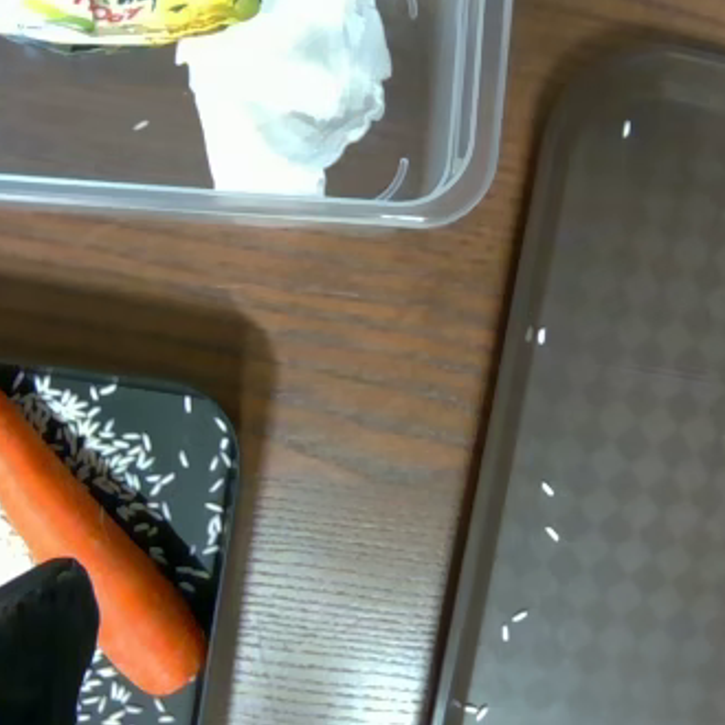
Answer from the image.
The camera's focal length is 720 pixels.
How far must the end effector travel sideways and vertically to aim directly at the carrot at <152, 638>? Give it in centimetres.
9.7 cm to the left, 12.9 cm down
Along the approach axis only, how far from the fingertips to the carrot? Give it in centimetres.
10.4 cm
For alignment with the white tissue at <288, 73>, is a left correction of the hand required? (Y/N)
Y
How far should the end effector advance along its axis to be level with the white tissue at <288, 73>? Give it in centimetres.
19.2 cm
